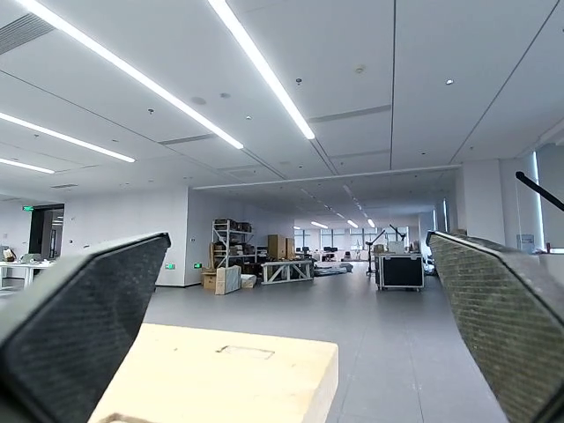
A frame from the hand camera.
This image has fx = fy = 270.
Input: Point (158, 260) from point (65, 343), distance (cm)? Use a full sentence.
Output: Taking depth into account, point (158, 260) and point (65, 343) are 3.9 cm apart.
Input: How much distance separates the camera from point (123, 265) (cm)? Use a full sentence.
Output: Looking through the camera, point (123, 265) is about 6.9 cm away.
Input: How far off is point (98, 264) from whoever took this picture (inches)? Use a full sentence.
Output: The estimated depth of point (98, 264) from the camera is 2.4 in.
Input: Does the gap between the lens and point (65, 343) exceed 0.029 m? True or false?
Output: True.
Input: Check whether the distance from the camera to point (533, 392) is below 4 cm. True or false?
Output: False.
